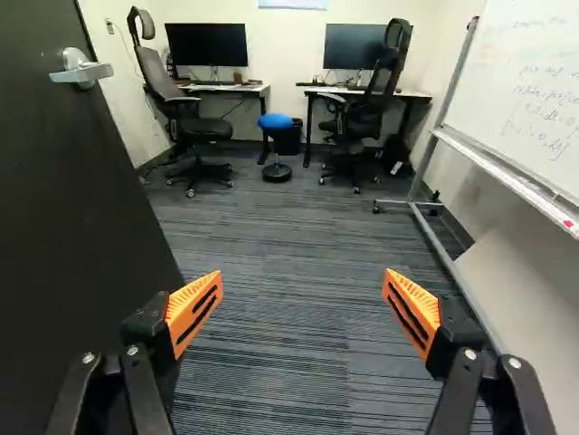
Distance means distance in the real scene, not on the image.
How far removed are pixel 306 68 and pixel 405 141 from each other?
4.735 ft

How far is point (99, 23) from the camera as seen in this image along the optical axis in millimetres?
1639

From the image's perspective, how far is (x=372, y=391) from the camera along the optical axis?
0.836 meters

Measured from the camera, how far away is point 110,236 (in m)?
0.549

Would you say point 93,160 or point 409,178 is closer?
point 93,160

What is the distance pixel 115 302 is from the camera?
54.4 centimetres

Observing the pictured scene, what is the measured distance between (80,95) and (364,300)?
129.2cm

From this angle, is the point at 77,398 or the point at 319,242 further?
the point at 319,242

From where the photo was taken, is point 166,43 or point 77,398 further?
point 166,43

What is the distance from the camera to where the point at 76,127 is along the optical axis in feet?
1.510

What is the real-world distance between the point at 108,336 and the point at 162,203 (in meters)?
1.566

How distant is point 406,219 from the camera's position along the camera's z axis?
1.744 m

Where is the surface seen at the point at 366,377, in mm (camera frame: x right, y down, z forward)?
(285, 616, 871)

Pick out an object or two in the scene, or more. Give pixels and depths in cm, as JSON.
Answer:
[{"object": "dark door", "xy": [82, 217], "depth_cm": 46.3}, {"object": "blue stool", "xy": [274, 122], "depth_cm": 182.9}, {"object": "wheeled stand", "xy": [414, 190], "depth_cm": 170.2}]

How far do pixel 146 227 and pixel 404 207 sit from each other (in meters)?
1.804

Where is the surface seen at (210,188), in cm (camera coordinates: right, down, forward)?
(-83.9, -37.4, 207.3)

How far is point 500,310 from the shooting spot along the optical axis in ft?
3.206

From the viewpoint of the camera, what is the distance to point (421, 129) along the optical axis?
7.401ft
